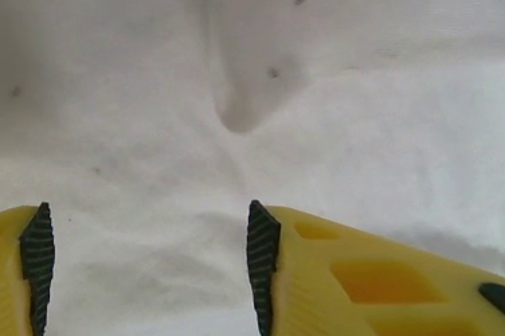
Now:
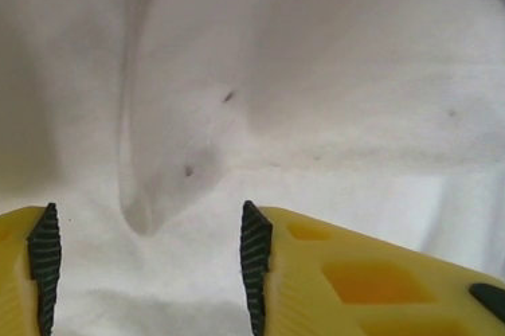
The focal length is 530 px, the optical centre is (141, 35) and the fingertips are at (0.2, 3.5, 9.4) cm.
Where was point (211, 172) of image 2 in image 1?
[292, 77]
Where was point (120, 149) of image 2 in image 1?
[209, 59]
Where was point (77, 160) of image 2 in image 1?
[171, 75]
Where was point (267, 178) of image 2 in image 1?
[348, 82]
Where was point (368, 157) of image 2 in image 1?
[443, 49]
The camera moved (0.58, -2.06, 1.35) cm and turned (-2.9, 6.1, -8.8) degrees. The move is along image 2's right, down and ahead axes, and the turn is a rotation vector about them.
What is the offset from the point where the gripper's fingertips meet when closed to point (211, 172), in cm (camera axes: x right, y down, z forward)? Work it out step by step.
Same point in image 1: (292, 77)
Lens distortion: small
With the camera's turn undone = (292, 77) rotated by (2.9, -6.1, 8.8) degrees = (226, 67)
Disparity in y = 67 − 172 = -105 px
Pixels from centre = 67 − 35 = 32 px
Depth = (focal length × move down − pixels from centre × move ahead) ÷ disparity = (530 × (-2.06) − 32 × 1.35) ÷ (-105) = (-1091.8 − 43.2) ÷ (-105) = -1135 ÷ (-105) = 10.8 cm
Right of the camera = (x − centre x) × depth ÷ focal length = (211 − 141) × 10.8 ÷ 530 = 1.4 cm
Down from the camera = (y − centre y) × depth ÷ focal length = (172 − 35) × 10.8 ÷ 530 = 2.8 cm
Offset = (right, down, depth) − fingertips = (1.4, 2.8, 10.8) − (0.2, 3.5, 9.4) = (1.2, -0.7, 1.4) cm
Between the fingers? no
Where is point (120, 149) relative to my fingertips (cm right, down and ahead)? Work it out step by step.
Same point in image 1: (209, 59)
Lens distortion: small
With the camera's turn undone = (209, 59) rotated by (2.9, -6.1, 8.8) degrees = (150, 38)
Disparity in y = 38 − 149 = -111 px
Pixels from centre = 38 − 35 = 3 px
Depth = (focal length × move down − pixels from centre × move ahead) ÷ disparity = (530 × (-2.06) − 3 × 1.35) ÷ (-111) = (-1091.8 − 4.05) ÷ (-111) = -1095.85 ÷ (-111) = 9.9 cm
Right of the camera = (x − centre x) × depth ÷ focal length = (120 − 141) × 9.9 ÷ 530 = -0.4 cm
Down from the camera = (y − centre y) × depth ÷ focal length = (149 − 35) × 9.9 ÷ 530 = 2.1 cm
Offset = (right, down, depth) − fingertips = (-0.4, 2.1, 9.9) − (0.2, 3.5, 9.4) = (-0.6, -1.4, 0.5) cm
Between the fingers? maybe
